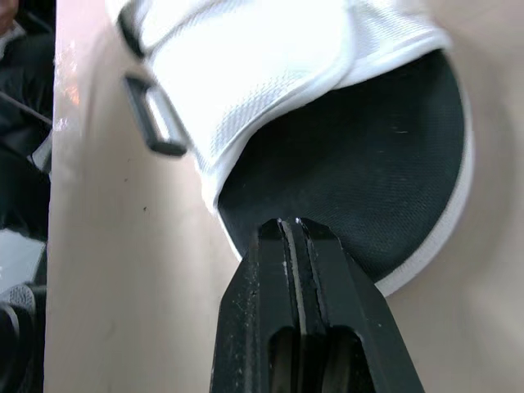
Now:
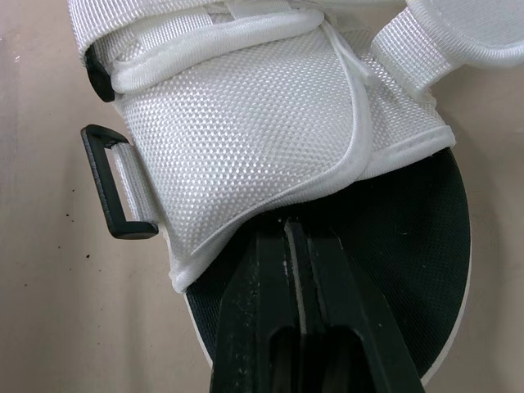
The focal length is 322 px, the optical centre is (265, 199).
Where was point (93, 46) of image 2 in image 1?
[123, 9]
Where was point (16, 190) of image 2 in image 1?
[81, 156]
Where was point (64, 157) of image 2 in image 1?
[114, 125]
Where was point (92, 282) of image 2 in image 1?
[142, 210]
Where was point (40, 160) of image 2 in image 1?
[96, 130]
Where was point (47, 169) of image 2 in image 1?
[102, 136]
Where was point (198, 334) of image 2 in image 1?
[224, 228]
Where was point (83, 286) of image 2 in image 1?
[136, 214]
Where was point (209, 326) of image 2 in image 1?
[231, 219]
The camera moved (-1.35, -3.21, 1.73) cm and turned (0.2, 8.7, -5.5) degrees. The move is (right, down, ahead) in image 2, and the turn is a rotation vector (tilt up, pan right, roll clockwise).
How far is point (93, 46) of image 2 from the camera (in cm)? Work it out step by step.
Match in image 1: (123, 9)
Lens distortion: small
Without the rotation = (123, 9) rotated by (-0.2, -8.7, 5.5) degrees = (82, -21)
Disparity in y = -21 − 46 = -67 px
Pixels from centre = -21 − 199 = -220 px
Depth = (focal length × move down − pixels from centre × move ahead) ÷ disparity = (322 × (-3.21) − (-220) × 1.73) ÷ (-67) = (-1033.62 − (-380.6)) ÷ (-67) = -653.02 ÷ (-67) = 9.7 cm
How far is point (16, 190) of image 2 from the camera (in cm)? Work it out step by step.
Match in image 1: (81, 156)
Lens distortion: small
Without the rotation = (81, 156) rotated by (-0.2, -8.7, 5.5) degrees = (15, 131)
Disparity in y = 131 − 190 = -59 px
Pixels from centre = 131 − 199 = -68 px
Depth = (focal length × move down − pixels from centre × move ahead) ÷ disparity = (322 × (-3.21) − (-68) × 1.73) ÷ (-59) = (-1033.62 − (-117.64)) ÷ (-59) = -915.98 ÷ (-59) = 15.5 cm
